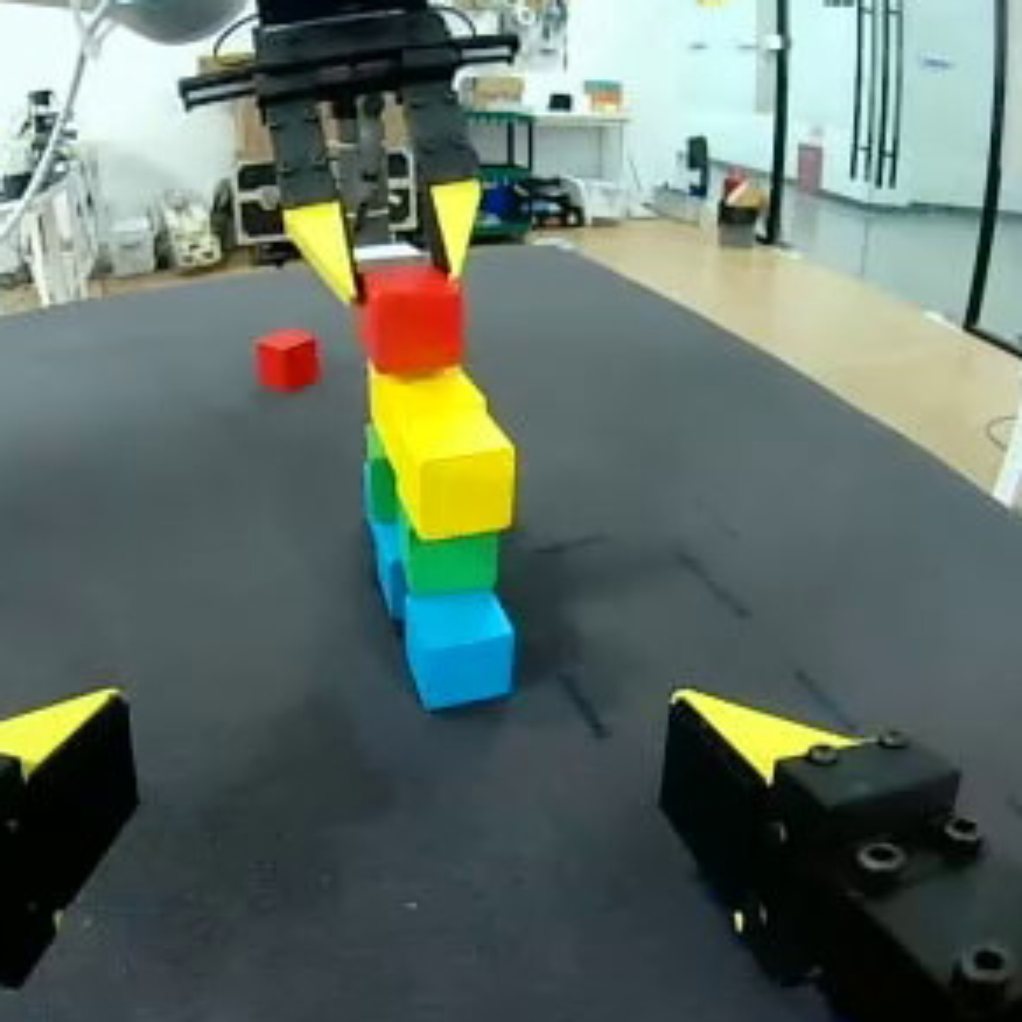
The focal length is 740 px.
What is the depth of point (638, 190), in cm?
473.7
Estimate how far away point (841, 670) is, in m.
0.240
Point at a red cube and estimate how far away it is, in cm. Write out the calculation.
Position in the image: (414, 309)
Endpoints: (411, 264), (411, 372)
Apparent span = 372 − 264 = 108 px
Actual span ≈ 3.9 cm
Distance = focal length × actual span ÷ apparent span = 740 × 3.9 ÷ 108 = 26.7 cm
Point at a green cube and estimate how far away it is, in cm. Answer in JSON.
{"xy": [446, 565], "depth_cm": 24.3}
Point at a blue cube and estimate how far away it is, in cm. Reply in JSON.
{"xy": [460, 635], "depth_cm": 23.4}
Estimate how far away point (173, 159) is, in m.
3.875
